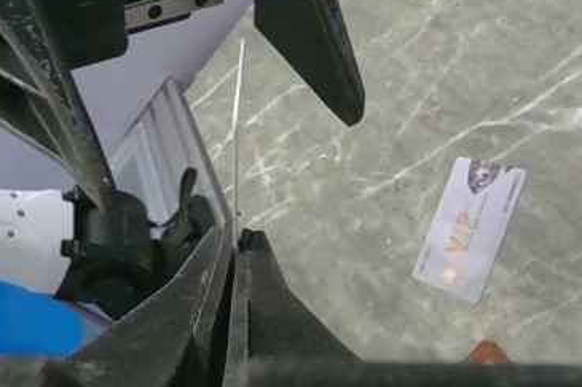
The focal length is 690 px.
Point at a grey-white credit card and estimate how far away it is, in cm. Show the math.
Location: (483, 183)
Edges: (445, 290), (492, 164)
Apparent span = √((492 − 445)² + (290 − 164)²) = 134 px
Real span ≈ 8.4 cm
Depth = focal length × real span / apparent span = 690 × 8.4 / 134 = 43.3 cm
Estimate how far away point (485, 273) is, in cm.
41.1
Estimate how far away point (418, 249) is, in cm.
45.6
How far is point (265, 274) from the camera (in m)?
0.112
